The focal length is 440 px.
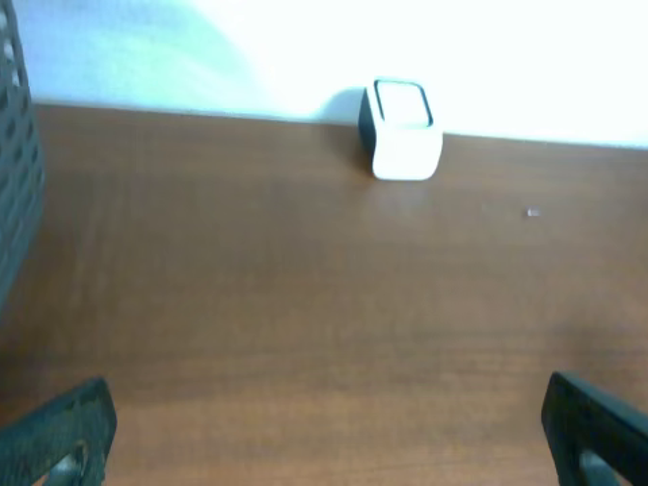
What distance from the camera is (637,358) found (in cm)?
41.3

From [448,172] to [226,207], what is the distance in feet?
1.016

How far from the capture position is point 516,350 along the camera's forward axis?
40.0cm

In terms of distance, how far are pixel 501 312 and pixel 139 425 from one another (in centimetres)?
33.4

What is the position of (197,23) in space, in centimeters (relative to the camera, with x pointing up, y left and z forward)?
(27.5, 15.8, 54.9)

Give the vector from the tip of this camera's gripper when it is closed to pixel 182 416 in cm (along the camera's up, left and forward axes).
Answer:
(-9.1, 10.2, 22.0)

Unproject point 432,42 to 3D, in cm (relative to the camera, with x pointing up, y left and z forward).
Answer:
(27.7, -15.0, 59.9)

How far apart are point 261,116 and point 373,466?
19.21 inches

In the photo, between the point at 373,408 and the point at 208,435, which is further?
the point at 373,408

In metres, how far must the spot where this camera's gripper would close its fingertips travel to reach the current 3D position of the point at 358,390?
0.268

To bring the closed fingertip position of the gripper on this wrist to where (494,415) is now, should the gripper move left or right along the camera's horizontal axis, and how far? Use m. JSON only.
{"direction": "right", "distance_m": 0.137}

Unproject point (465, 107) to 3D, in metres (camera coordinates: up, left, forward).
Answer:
(0.211, -0.220, 0.677)

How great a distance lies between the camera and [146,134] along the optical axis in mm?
560

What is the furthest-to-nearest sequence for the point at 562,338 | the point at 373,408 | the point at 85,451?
the point at 562,338 > the point at 373,408 > the point at 85,451

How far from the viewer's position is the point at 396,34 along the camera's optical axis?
1.923 ft

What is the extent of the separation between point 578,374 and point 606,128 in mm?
534

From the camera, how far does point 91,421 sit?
87mm

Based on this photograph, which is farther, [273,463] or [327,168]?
[327,168]

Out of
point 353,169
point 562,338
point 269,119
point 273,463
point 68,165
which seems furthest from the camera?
point 269,119

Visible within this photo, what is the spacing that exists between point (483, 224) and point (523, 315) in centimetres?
13.6

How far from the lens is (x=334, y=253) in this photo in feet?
1.501

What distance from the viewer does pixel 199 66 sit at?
0.586 m

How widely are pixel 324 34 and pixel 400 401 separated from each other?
0.465 metres

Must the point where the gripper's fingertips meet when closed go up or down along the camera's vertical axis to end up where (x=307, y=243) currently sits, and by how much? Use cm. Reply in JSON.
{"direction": "up", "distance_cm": 3.3}

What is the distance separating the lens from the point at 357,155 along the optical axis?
0.598m

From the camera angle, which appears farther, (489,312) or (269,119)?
(269,119)

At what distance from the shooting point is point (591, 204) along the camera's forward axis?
601 millimetres
